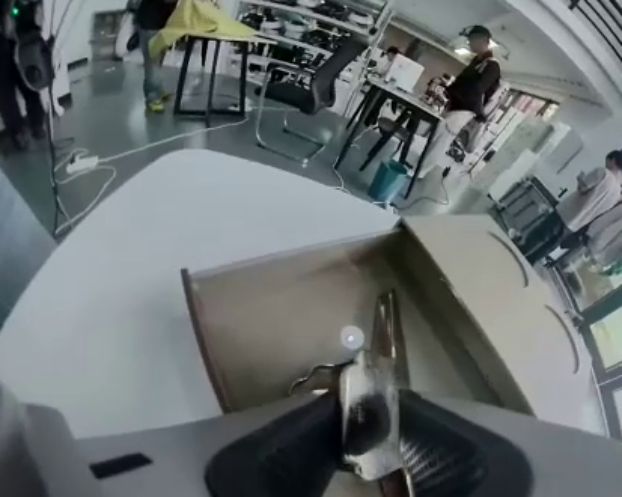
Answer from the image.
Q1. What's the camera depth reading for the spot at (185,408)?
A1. 0.13 m

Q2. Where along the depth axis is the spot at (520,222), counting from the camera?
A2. 2.34 m

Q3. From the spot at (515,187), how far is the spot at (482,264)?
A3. 4.07 m

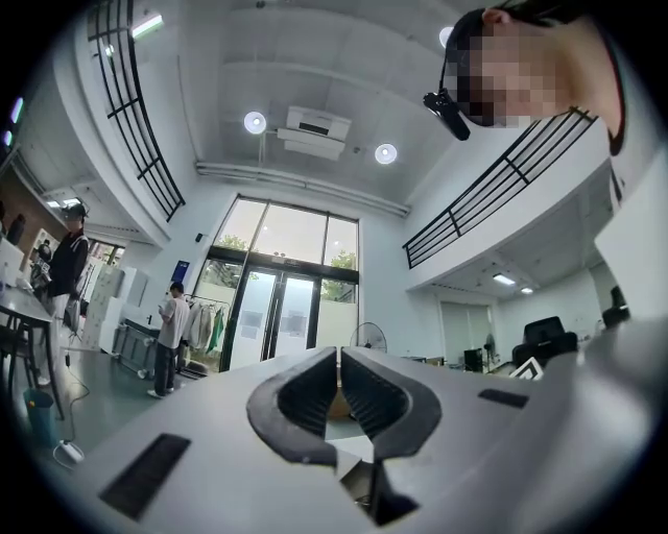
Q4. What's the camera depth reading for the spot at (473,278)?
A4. 3.40 m

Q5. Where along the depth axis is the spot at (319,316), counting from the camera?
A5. 3.28 m

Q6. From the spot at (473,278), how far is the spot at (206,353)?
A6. 6.45 m

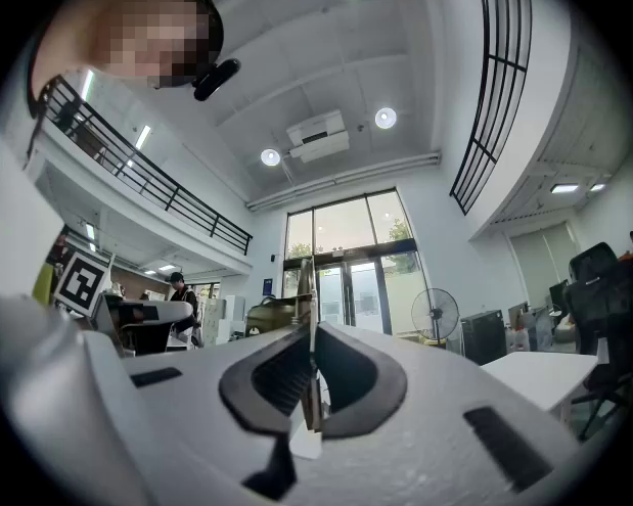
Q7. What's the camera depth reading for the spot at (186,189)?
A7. 2.96 m

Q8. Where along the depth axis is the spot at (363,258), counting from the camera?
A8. 3.74 m

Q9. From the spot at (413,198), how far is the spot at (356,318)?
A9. 3.39 m

